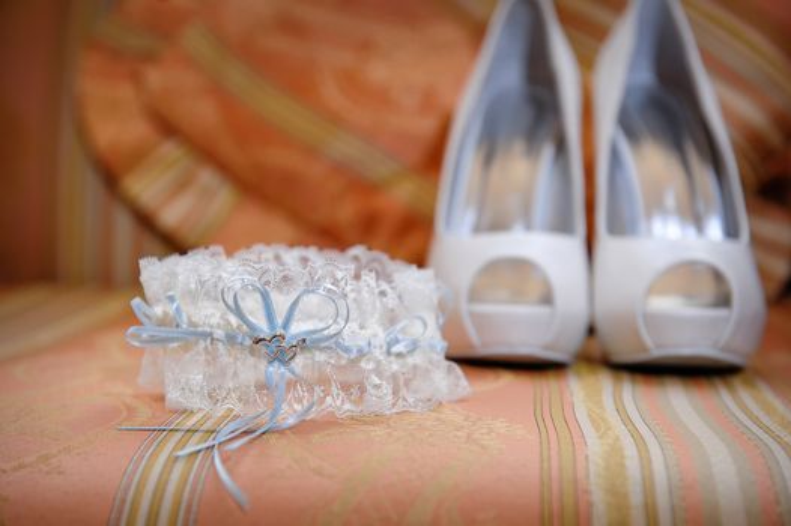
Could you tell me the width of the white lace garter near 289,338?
0.12m
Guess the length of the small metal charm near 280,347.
0.02m
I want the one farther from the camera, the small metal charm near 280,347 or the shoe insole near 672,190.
the shoe insole
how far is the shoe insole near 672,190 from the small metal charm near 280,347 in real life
0.26m
